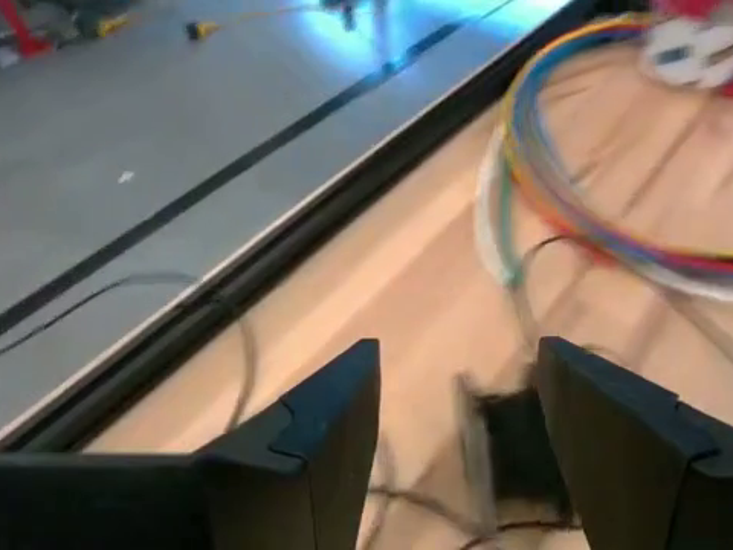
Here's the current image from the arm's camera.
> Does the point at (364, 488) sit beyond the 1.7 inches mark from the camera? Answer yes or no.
yes
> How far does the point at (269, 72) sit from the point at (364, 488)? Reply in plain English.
Going straight from the point at (364, 488) to the point at (269, 72) covers 89 inches.
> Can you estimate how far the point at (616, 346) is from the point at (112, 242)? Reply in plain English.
The distance from the point at (112, 242) to the point at (616, 346) is 62 inches.
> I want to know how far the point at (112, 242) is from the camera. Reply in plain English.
The point at (112, 242) lies at roughly 61 inches from the camera.
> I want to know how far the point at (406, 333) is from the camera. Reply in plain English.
The photo places the point at (406, 333) at a depth of 11 inches.
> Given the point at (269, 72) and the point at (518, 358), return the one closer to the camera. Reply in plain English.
Depth-wise, of the point at (269, 72) and the point at (518, 358), the nearer is the point at (518, 358).
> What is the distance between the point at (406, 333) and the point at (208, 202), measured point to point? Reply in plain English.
The 3D distance between the point at (406, 333) and the point at (208, 202) comes to 58 inches.
